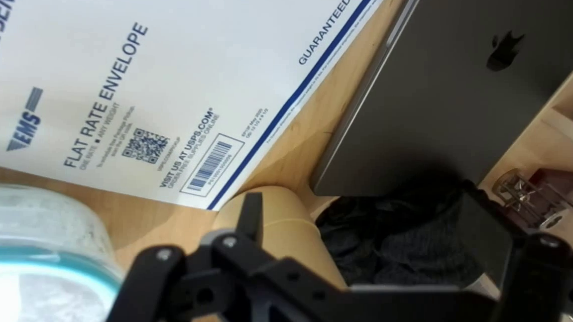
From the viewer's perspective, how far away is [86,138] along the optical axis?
0.797 ft

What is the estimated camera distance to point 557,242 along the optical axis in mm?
113

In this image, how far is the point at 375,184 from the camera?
1.248ft

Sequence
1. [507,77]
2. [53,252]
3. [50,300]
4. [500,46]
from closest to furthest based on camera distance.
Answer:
[53,252] < [50,300] < [500,46] < [507,77]

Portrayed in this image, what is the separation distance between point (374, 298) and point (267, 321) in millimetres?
29

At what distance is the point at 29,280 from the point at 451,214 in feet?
1.121

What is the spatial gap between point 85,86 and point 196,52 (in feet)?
0.228

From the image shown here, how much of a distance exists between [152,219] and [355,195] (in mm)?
198

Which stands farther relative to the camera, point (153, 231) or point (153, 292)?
point (153, 231)

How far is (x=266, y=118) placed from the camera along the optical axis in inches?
11.39

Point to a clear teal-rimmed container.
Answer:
(40, 224)

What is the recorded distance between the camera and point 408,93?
1.030 feet

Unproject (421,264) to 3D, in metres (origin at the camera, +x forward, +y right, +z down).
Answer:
(0.377, 0.140, 0.107)

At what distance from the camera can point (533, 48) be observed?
1.116ft

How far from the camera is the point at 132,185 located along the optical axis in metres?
0.282

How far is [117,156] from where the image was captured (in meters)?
0.260

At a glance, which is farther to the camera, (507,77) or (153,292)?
(507,77)

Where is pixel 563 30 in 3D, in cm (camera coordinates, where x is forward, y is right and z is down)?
(34.0, 25.9, -12.3)
